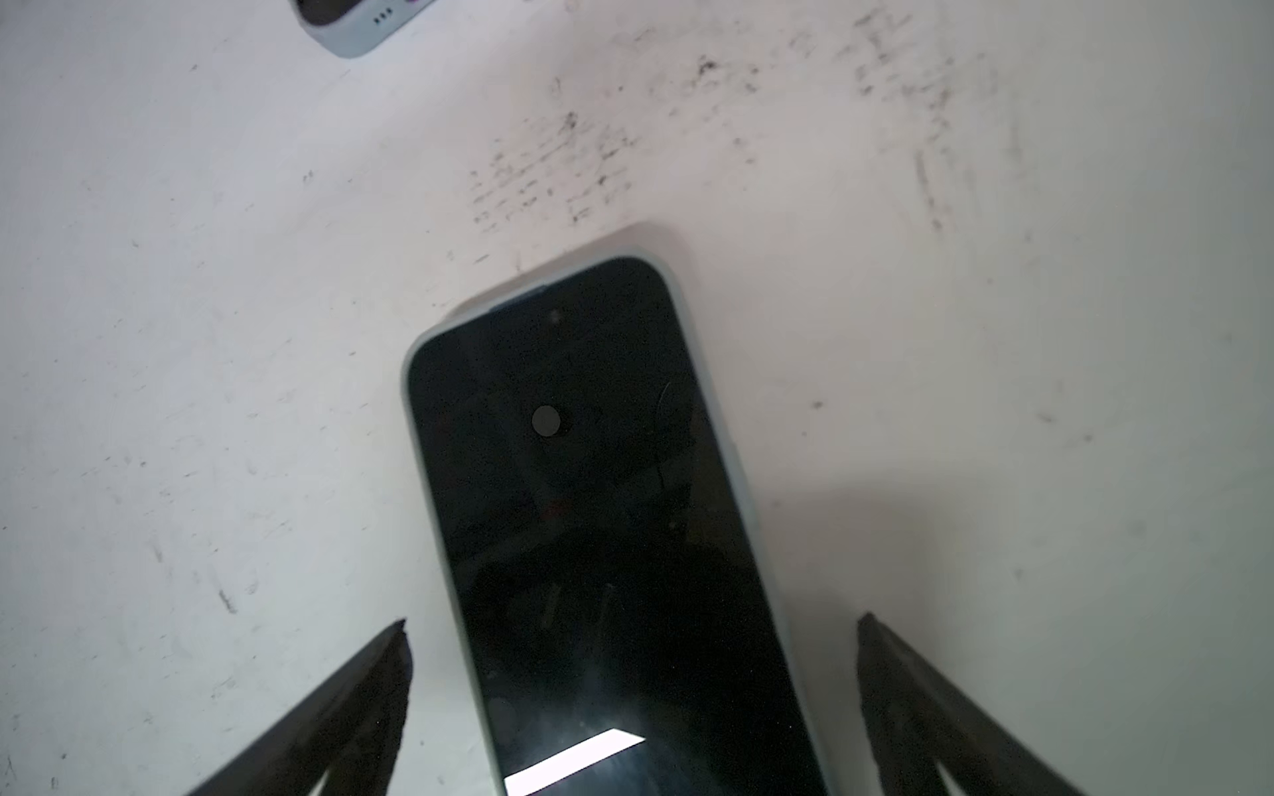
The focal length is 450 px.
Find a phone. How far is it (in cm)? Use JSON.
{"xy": [634, 686], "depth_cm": 10.2}
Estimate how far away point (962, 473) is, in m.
0.096
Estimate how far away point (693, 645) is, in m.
0.100
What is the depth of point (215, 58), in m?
0.148
